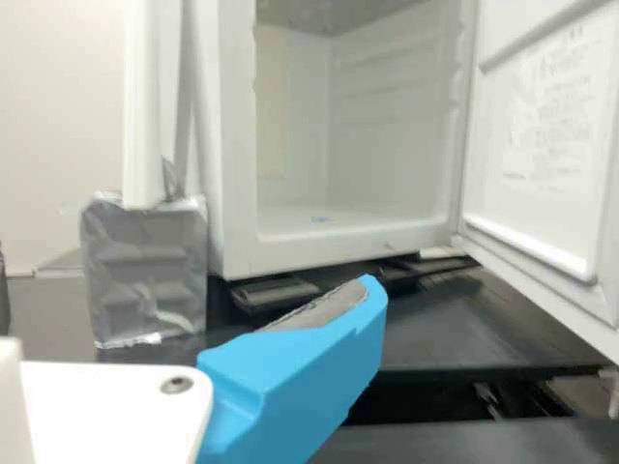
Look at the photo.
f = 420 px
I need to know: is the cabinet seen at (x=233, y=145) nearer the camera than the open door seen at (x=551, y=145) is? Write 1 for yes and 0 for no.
0
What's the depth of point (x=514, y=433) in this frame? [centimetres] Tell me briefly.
Estimated at 23.0 cm.
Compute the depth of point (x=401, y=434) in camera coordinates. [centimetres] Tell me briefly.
Roughly 22.8 cm from the viewpoint.
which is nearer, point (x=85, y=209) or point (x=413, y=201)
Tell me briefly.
Point (x=85, y=209) is nearer.
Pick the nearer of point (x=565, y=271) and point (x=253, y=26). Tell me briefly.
The closer one is point (x=565, y=271).
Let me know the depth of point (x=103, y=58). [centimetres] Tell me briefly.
Somewhere near 77.3 cm.
